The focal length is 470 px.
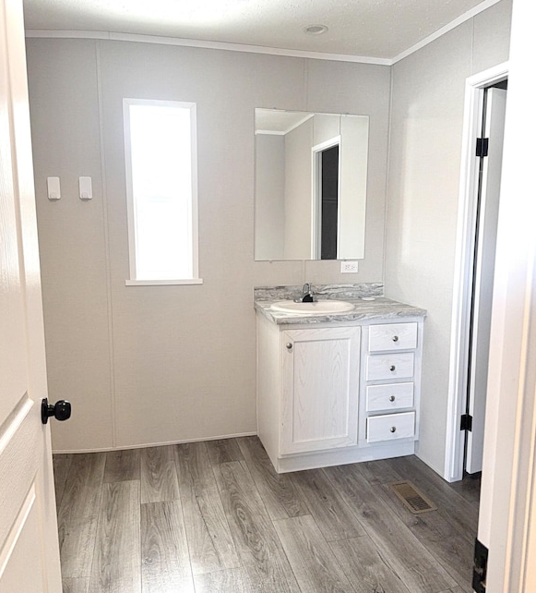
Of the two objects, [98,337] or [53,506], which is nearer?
[53,506]

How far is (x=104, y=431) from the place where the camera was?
9.76ft

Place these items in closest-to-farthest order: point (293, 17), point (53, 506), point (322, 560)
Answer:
point (53, 506) < point (322, 560) < point (293, 17)

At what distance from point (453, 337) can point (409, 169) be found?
108cm

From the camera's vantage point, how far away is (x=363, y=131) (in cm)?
312

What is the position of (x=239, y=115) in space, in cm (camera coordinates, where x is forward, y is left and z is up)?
(292, 18, 111)

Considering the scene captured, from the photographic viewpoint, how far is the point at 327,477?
2707 mm

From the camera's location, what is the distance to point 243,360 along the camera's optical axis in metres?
3.12

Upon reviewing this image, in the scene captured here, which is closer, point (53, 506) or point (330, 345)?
point (53, 506)

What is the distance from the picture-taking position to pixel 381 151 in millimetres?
3159

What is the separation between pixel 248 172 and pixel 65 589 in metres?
2.32

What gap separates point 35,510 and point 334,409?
1.98 meters

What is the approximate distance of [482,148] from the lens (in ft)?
8.04

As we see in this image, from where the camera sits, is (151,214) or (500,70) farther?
(151,214)

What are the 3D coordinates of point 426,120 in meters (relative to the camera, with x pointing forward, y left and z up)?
(2.75, -0.93, 1.02)

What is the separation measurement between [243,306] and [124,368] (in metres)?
0.84

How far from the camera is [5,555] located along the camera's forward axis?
76 centimetres

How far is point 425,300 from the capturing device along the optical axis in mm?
2835

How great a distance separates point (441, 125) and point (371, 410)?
168 centimetres

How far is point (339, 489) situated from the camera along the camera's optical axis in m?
2.58

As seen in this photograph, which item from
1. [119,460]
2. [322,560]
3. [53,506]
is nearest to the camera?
[53,506]

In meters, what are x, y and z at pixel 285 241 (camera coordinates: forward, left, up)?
(3.09, -0.11, 0.36)

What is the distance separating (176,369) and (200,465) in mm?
604
